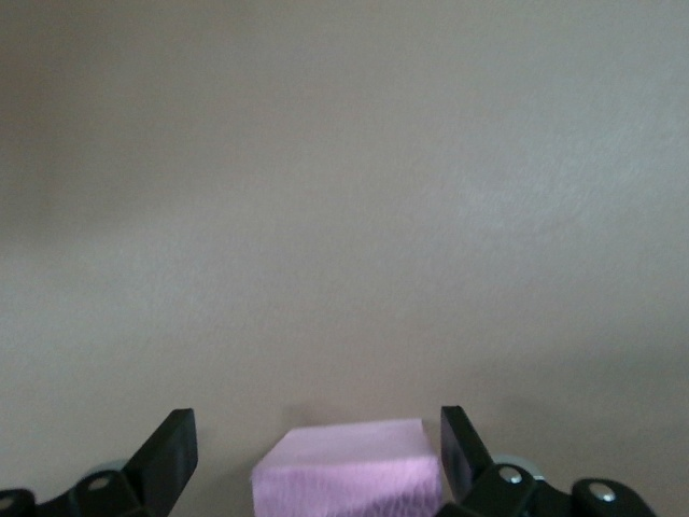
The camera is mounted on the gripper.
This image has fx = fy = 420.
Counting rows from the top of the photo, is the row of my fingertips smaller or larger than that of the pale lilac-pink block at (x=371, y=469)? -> smaller
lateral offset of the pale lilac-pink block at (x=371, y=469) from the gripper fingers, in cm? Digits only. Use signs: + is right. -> 1.8
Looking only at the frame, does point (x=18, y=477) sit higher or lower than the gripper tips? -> lower
